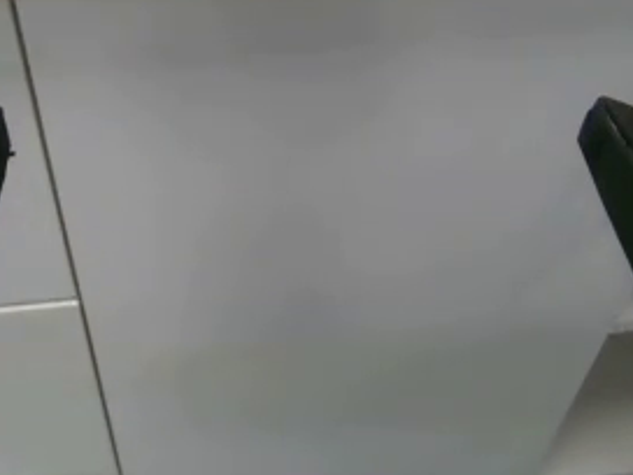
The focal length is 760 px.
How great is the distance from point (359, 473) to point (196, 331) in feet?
0.919

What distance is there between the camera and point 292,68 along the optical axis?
368 mm

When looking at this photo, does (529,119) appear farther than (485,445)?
No

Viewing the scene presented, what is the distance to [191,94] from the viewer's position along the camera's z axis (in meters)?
0.366

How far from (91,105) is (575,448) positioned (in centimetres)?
69.6

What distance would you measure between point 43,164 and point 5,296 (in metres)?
0.111

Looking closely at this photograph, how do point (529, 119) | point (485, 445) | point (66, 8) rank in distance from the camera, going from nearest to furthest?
point (66, 8)
point (529, 119)
point (485, 445)

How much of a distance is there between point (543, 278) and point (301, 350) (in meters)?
0.175

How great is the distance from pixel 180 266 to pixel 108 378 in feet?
0.410

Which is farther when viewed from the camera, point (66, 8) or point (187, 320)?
point (187, 320)

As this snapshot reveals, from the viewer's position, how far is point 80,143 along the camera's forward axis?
1.229ft

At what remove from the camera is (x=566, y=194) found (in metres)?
0.485

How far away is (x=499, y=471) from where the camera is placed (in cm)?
77.1

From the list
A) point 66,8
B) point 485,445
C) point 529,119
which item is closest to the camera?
point 66,8

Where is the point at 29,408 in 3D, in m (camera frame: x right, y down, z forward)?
(-0.207, 0.122, 0.539)

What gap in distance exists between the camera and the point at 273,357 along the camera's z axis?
0.550 meters

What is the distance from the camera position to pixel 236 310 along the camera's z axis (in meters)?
0.502

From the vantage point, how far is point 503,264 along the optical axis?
20.64 inches

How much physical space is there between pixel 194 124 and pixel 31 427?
30.4 cm

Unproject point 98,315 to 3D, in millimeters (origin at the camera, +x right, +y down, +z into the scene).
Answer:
(-139, 49, 478)

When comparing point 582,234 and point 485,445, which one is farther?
point 485,445

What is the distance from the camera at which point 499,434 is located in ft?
2.321

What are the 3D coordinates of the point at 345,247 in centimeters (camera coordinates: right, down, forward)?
(1.6, 0.5, 47.7)
